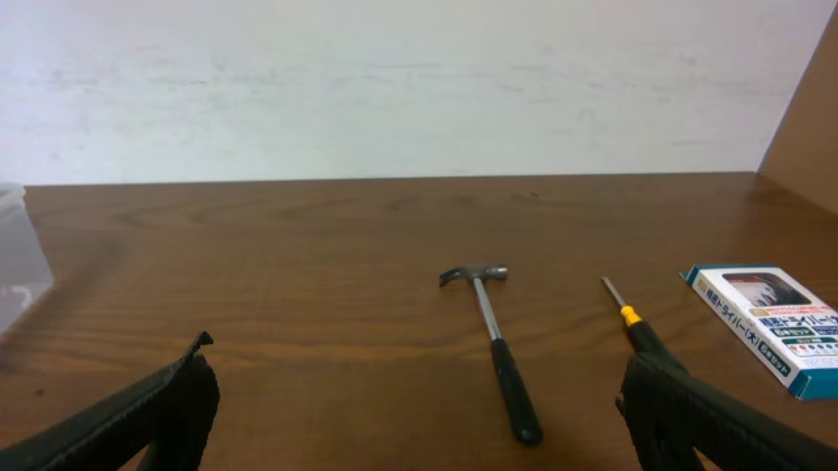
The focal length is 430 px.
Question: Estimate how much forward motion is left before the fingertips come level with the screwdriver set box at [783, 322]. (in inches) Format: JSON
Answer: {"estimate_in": 7.7}

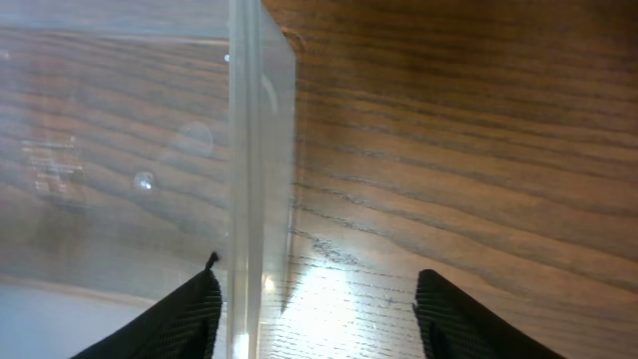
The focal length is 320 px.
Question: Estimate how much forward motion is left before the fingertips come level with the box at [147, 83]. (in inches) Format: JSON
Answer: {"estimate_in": 4.4}

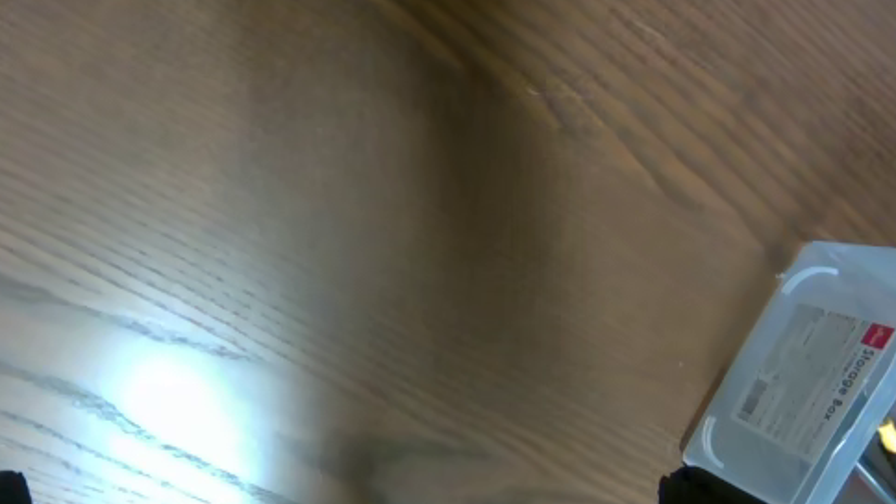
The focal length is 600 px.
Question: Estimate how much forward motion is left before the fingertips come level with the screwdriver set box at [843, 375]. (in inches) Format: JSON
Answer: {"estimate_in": 7.3}

